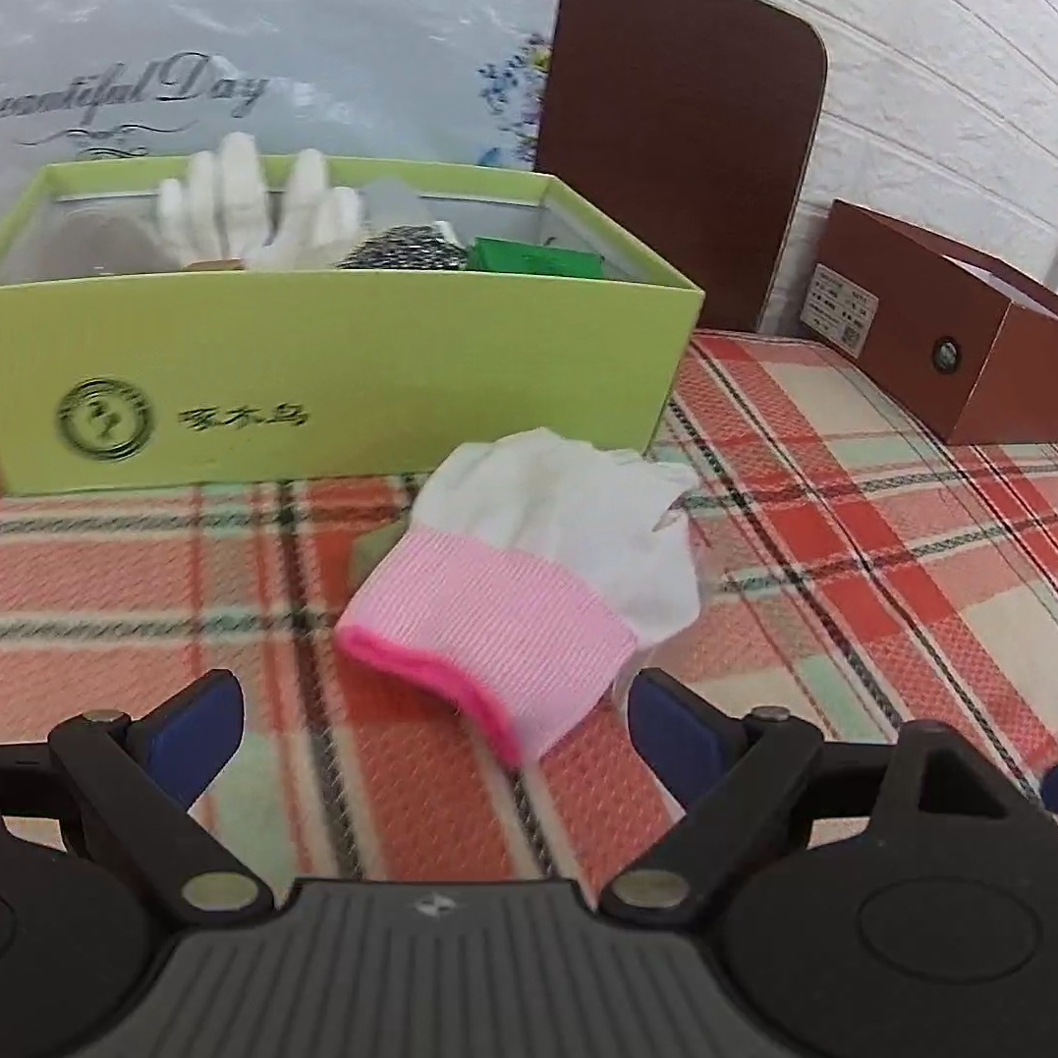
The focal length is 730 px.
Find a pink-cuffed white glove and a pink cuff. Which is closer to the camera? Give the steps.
Pink-cuffed white glove: pixel (544, 561), depth ≈ 21.7 cm
Pink cuff: pixel (506, 636), depth ≈ 19.7 cm
Compare the depths: 19.7 < 21.7
Closer to the camera: pink cuff
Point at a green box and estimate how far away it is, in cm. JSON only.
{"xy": [179, 374], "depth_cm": 23.6}
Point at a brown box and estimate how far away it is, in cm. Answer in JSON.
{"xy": [981, 352], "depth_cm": 36.2}
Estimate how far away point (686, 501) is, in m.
0.313
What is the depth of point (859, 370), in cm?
46.6
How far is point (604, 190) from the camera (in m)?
0.413
